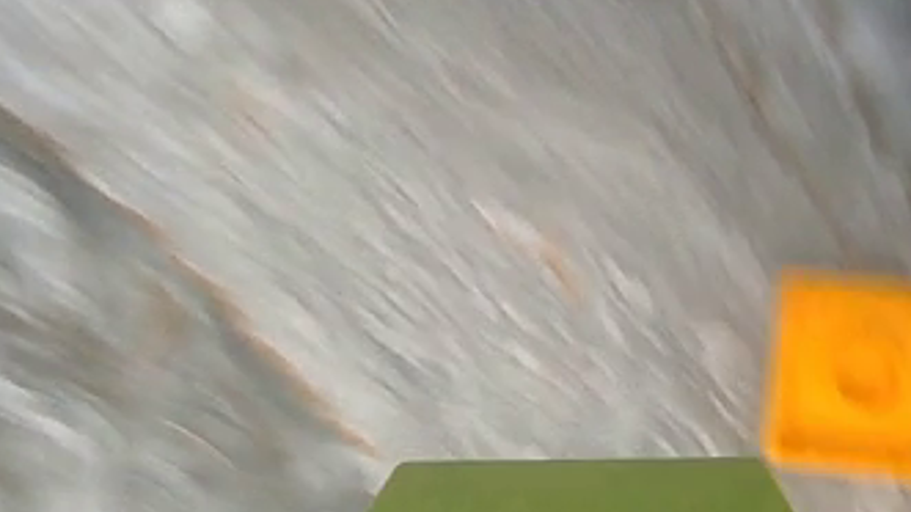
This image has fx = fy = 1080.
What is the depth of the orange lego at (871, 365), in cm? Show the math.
True size: about 3.2 cm
Edges: (861, 473), (879, 281)
Apparent size = sqrt((879 - 861)^2 + (473 - 281)^2) = 193 px
Distance from the camera = focal length * true size / apparent size = 1080 * 3.2 / 193 = 17.9 cm
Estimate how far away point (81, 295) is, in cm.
21.1
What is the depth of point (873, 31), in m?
0.202
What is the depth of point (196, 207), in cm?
21.1
